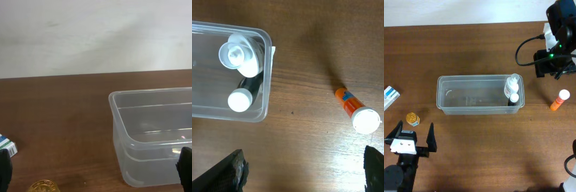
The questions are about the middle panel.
Lining my fingers up with the container seen at (268,69) takes a sideways move of 0.042 m left.
In the photo, the orange tube seen at (355,107) is found to the right of the gripper.
In the wrist view, the vertical jog that puts the tool tip in line with the container seen at (268,69) is 0.004 m up.
